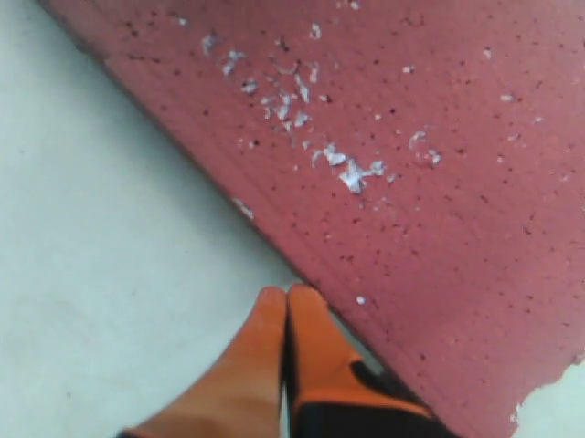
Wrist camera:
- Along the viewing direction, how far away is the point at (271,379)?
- 75 millimetres.
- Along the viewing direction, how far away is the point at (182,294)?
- 161 millimetres.
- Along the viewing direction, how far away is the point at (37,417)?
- 151 millimetres.
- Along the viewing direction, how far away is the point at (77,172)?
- 149 millimetres.
